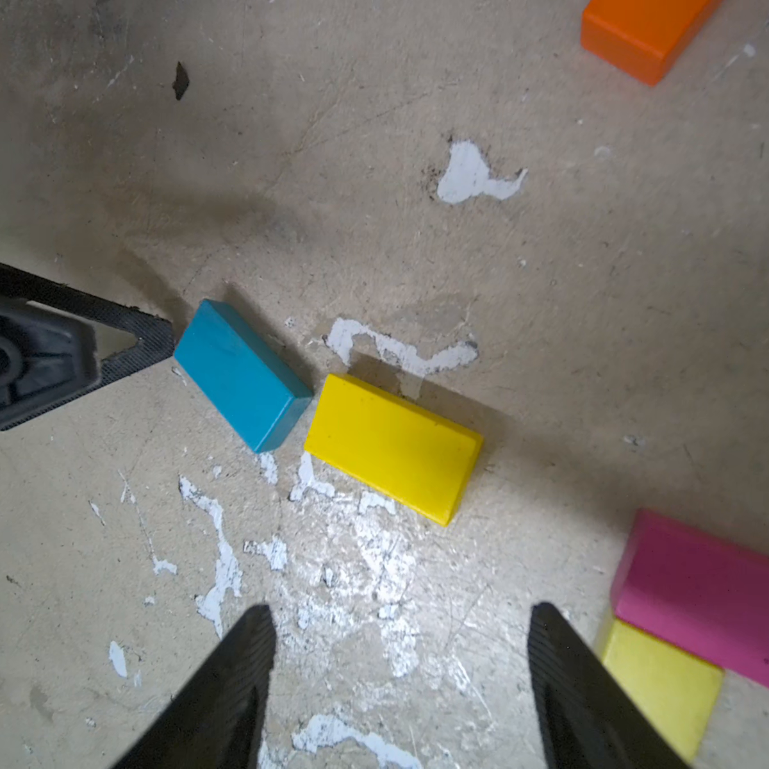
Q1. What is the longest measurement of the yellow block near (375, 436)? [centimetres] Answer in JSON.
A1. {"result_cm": 6.0}

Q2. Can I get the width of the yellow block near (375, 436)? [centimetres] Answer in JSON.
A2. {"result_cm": 3.1}

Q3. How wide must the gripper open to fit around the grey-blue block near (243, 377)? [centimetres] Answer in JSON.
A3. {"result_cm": 3.3}

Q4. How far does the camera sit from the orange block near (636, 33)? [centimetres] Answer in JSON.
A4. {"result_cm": 12.5}

